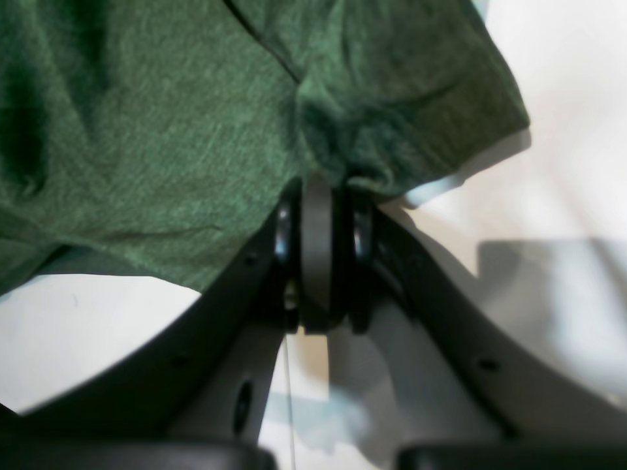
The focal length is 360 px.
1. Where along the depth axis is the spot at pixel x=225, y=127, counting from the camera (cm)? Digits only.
13.7
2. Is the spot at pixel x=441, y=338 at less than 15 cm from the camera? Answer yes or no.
yes
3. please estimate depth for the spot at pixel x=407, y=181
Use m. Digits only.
0.105
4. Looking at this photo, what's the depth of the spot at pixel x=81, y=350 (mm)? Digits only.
216
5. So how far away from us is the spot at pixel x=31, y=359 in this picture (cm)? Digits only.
24.6
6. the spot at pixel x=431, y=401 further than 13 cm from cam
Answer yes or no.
no
